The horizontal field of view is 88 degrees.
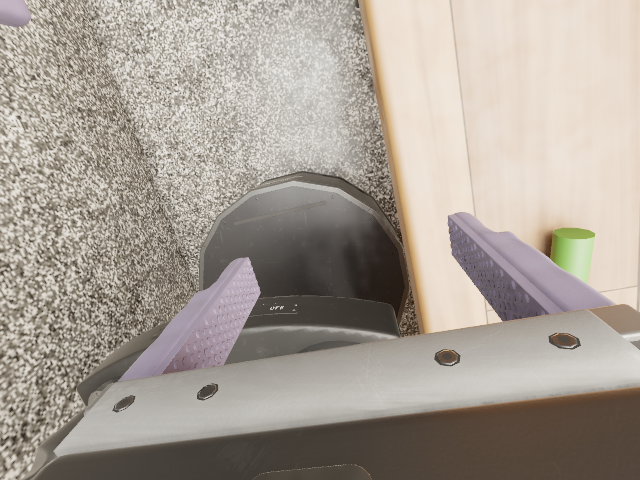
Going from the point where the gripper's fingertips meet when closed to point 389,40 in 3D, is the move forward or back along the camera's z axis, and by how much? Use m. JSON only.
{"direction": "forward", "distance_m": 0.067}

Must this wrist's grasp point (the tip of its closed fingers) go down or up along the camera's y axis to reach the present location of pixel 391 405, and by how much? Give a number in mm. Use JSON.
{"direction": "down", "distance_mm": 19}

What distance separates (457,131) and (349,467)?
10.76 inches

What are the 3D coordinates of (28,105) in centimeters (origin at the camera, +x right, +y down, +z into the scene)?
(-64.0, -29.5, 72.6)

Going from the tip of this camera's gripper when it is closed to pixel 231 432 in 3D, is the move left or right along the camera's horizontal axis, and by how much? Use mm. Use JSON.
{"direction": "left", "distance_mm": 32}

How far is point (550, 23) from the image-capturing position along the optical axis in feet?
0.787

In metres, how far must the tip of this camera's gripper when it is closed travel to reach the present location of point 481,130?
0.171

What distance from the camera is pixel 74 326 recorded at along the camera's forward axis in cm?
72.3

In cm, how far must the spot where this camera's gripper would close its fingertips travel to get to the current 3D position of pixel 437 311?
17.7

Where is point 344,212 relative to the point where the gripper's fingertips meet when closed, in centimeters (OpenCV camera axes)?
(4.7, -7.9, 65.3)

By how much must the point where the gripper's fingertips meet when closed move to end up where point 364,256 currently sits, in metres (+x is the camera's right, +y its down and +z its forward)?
(0.102, 0.034, 0.685)

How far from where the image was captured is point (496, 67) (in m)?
0.251

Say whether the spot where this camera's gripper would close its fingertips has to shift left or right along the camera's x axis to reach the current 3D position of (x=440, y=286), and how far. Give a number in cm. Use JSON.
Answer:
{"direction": "right", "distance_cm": 9.8}

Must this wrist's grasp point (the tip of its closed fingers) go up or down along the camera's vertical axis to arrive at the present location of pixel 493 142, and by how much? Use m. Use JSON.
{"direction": "up", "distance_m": 0.088}

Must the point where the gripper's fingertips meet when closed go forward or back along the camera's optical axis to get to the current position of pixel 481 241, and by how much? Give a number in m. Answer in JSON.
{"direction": "back", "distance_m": 0.052}

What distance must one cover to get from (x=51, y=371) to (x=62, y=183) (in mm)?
413

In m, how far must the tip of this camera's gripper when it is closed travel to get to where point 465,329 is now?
0.117

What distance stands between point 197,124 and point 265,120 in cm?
21.9

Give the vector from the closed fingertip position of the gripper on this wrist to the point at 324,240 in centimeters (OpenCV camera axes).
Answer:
(-0.4, -0.8, 68.1)

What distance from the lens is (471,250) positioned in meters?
0.139
